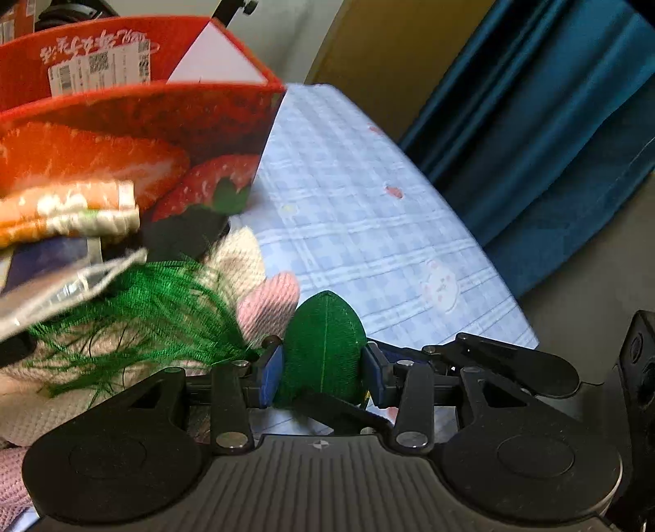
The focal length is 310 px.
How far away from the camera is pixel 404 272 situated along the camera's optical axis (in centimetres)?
23.6

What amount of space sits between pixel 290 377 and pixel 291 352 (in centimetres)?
1.1

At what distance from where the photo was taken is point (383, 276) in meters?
0.224

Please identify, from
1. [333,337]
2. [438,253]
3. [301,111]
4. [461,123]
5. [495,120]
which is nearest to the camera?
[333,337]

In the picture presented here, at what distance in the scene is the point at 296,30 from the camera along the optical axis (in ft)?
2.867

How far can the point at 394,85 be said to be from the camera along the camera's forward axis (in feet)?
2.008

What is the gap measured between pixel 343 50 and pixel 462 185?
43.1 centimetres

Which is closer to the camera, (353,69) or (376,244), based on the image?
(376,244)

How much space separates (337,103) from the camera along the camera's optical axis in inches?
15.18

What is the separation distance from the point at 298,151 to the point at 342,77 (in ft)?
1.504

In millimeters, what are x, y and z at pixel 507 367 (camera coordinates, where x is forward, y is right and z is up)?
(129, 93, -45)

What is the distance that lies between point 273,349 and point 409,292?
137 millimetres

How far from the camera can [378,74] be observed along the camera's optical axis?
585 millimetres

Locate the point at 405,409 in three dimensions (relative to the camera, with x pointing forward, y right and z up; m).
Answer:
(0.071, 0.021, -0.034)

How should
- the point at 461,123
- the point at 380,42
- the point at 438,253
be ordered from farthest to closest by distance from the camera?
1. the point at 461,123
2. the point at 380,42
3. the point at 438,253

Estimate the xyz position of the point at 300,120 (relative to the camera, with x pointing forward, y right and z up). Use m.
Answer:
(0.315, -0.025, 0.180)

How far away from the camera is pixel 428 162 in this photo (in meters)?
0.767

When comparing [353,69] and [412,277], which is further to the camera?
[353,69]

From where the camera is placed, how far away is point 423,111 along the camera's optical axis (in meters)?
0.672

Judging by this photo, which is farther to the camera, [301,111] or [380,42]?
[380,42]

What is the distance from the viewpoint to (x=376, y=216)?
0.262 meters

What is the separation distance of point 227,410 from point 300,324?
0.207 feet

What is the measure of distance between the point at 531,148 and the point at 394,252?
49.1 centimetres
